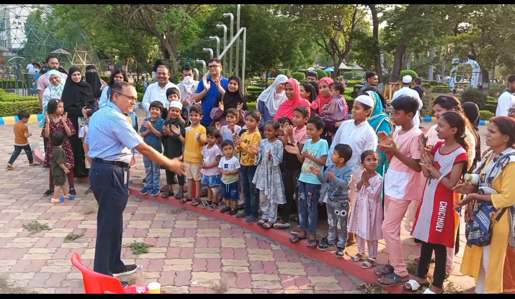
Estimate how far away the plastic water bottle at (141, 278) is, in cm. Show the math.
Edge pixels: (137, 264), (143, 293)
Actual span ~ 25.1 cm
Apparent span = sqrt((143 - 137)**2 + (293 - 264)**2) = 30 px
Focal length ~ 390 px
Distance from the camera = focal length * actual span / apparent span = 390 * 25.1 / 30 = 326.3 cm
